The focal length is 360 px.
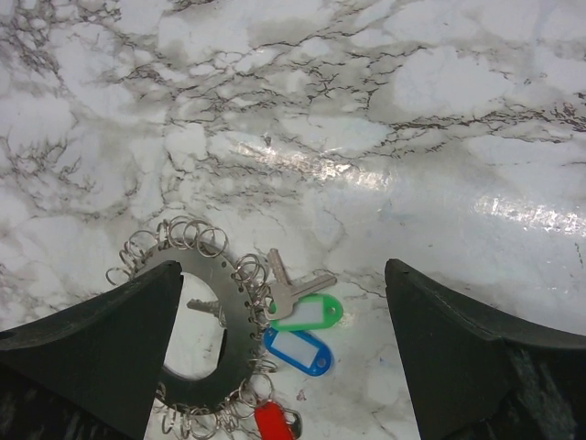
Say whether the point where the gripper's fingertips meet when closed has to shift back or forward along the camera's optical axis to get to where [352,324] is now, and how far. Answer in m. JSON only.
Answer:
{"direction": "forward", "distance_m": 0.089}

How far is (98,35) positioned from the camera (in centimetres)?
33.3

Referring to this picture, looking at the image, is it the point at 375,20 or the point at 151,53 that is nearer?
the point at 375,20

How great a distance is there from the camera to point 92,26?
1.102 feet

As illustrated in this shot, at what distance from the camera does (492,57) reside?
208 millimetres

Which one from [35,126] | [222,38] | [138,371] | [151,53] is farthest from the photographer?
[35,126]

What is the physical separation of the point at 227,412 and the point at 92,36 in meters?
0.356

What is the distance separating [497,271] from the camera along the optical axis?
20.6 cm

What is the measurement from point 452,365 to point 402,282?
0.041m

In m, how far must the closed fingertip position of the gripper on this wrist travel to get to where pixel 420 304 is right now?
0.061

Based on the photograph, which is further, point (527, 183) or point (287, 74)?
point (287, 74)

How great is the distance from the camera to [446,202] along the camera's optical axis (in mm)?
217

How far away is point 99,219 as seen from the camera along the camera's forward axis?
329 millimetres

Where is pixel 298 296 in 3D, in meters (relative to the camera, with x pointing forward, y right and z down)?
(0.251, 0.002, 0.052)

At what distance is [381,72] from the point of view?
0.233 m

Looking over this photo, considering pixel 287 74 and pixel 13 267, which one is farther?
pixel 13 267

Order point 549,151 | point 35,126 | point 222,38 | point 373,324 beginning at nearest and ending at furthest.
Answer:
point 549,151 → point 373,324 → point 222,38 → point 35,126

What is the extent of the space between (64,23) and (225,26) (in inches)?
7.58

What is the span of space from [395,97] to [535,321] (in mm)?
155

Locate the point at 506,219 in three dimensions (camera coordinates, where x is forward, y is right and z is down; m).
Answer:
(0.204, 0.121, -0.001)

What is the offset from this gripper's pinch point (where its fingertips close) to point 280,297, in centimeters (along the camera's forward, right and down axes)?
(10.6, -0.4, 3.4)

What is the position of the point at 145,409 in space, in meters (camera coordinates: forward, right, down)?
(0.114, -0.048, 0.060)

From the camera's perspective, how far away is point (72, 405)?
7.8 cm

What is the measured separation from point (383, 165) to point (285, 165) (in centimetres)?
6.9

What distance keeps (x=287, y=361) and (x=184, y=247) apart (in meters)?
0.121

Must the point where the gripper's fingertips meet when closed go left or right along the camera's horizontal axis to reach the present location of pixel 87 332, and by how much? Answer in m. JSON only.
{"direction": "left", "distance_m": 0.043}

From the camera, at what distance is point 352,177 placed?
0.239 metres
